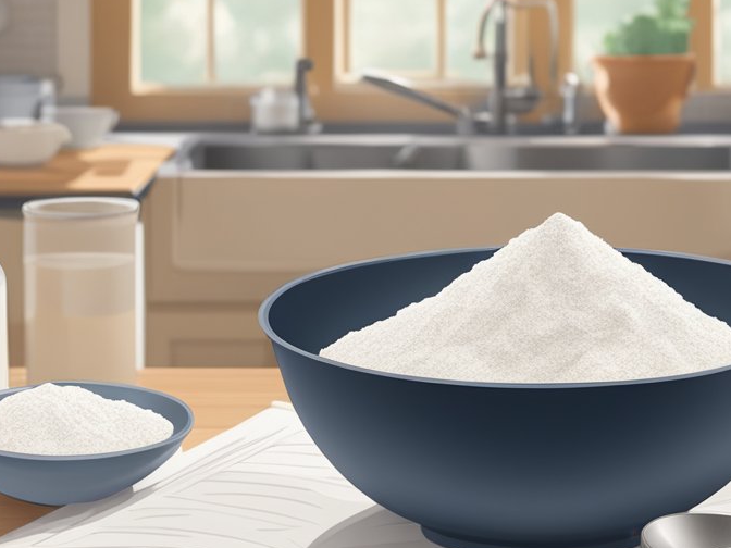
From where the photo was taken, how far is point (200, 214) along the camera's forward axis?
9.52 ft

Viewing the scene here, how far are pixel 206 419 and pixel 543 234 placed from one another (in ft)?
1.20

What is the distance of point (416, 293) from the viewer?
1124mm

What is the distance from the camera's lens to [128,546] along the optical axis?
0.90 meters

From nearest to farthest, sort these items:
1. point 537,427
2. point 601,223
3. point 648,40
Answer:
point 537,427, point 601,223, point 648,40

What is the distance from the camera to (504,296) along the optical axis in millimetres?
939

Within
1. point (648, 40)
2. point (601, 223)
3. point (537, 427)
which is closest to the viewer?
point (537, 427)

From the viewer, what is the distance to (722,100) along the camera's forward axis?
3712 mm

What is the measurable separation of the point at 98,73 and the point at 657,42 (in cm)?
131

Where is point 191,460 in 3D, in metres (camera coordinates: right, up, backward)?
(-0.12, -0.13, -1.08)

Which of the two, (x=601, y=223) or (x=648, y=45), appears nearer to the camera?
(x=601, y=223)

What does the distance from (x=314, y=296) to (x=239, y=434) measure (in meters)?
0.14

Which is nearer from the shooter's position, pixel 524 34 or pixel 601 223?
pixel 601 223

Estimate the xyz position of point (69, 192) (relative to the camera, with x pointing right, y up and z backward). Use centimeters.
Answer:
(-51, 14, -269)

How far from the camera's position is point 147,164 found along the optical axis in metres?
3.02

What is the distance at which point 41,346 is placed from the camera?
121cm

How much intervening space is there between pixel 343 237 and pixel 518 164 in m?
0.76

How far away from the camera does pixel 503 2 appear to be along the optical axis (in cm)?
352

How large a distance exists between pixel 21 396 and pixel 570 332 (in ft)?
1.21

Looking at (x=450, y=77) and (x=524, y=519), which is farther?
(x=450, y=77)

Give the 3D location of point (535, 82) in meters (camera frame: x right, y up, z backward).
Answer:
(0.40, 0.46, -3.72)

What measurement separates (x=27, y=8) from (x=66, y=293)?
262 centimetres

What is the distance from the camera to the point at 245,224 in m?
2.90
